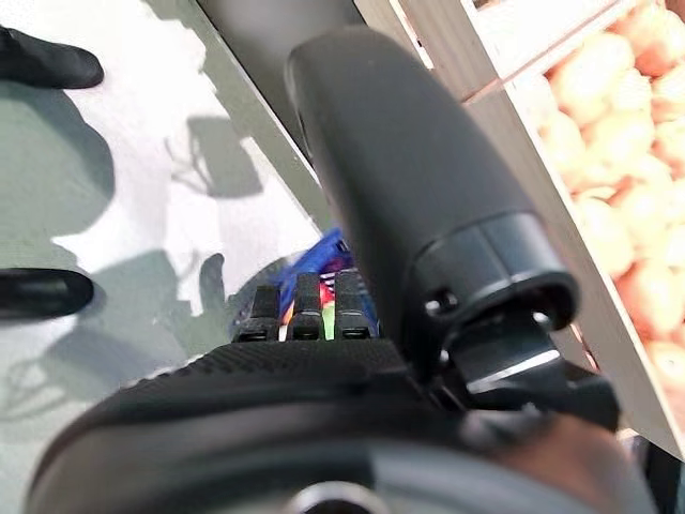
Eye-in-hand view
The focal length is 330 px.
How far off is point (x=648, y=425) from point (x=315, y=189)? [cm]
approximately 57.0 cm
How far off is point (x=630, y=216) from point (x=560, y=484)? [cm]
approximately 36.0 cm
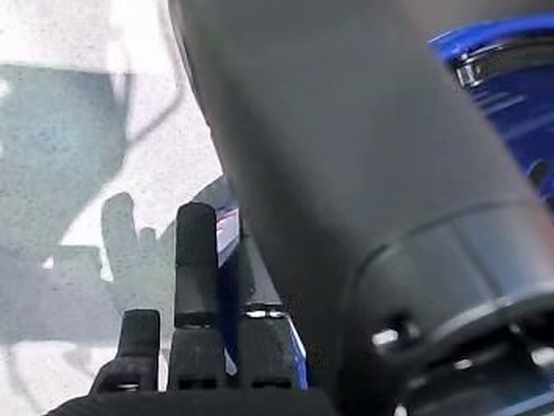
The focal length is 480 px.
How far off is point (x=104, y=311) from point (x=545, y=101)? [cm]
approximately 37.7 cm
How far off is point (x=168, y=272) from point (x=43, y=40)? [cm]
approximately 23.4 cm
